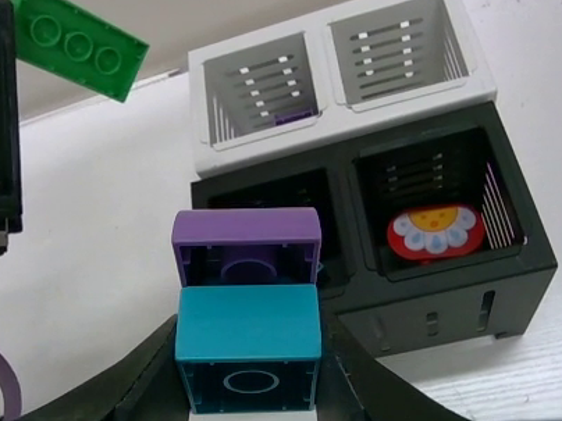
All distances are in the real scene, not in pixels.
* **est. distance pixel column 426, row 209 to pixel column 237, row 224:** 27.3 centimetres
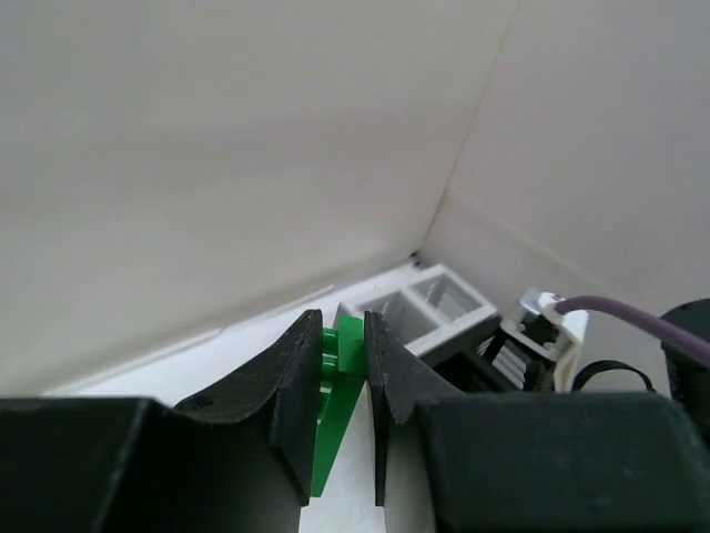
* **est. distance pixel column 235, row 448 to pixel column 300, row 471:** 4.3 centimetres
